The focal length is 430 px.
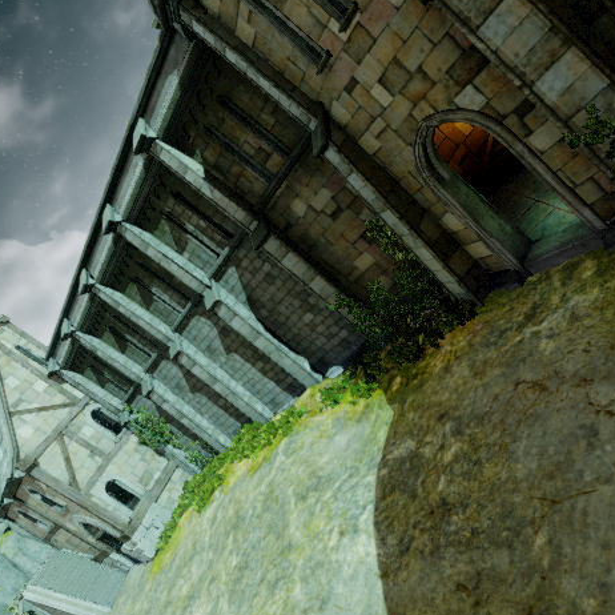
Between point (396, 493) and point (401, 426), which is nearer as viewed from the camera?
point (396, 493)

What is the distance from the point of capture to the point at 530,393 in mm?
7066

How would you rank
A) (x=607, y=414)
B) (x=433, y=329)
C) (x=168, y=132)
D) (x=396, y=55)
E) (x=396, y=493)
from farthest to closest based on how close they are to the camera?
(x=168, y=132)
(x=433, y=329)
(x=396, y=493)
(x=396, y=55)
(x=607, y=414)

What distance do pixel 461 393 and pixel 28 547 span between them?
32927mm

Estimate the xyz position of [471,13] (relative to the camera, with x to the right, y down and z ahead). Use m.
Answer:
(2.46, -4.41, 6.39)

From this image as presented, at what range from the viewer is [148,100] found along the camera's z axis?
40.1ft

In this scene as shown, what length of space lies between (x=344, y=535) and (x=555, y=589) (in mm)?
4150

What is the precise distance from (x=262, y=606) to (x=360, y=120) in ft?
34.1

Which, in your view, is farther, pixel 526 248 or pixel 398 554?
pixel 526 248

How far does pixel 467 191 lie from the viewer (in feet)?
30.5

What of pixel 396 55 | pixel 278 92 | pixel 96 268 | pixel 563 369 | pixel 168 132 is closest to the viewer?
pixel 563 369

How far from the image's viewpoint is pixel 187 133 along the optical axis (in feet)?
41.3

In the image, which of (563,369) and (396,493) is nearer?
(563,369)

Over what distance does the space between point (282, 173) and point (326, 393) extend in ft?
24.0

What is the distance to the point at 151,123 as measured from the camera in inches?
498

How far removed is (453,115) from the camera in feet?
25.5

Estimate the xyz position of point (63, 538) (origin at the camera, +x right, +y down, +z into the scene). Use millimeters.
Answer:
(-13585, 12822, 23584)

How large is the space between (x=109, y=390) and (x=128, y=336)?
4926 millimetres

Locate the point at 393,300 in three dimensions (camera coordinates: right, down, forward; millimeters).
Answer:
(2588, -229, 12917)

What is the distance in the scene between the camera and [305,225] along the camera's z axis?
13117mm

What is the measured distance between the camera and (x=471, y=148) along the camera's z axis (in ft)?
50.3

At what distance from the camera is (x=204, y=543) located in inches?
603

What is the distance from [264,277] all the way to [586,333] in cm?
991
